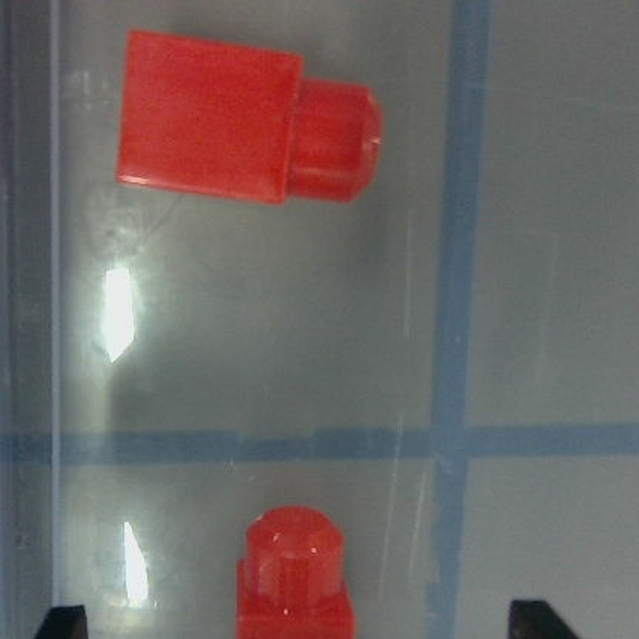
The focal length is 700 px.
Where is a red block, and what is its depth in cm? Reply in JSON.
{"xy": [295, 623], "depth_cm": 19.6}
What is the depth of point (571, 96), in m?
0.195
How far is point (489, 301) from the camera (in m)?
0.209
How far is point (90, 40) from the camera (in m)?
0.188
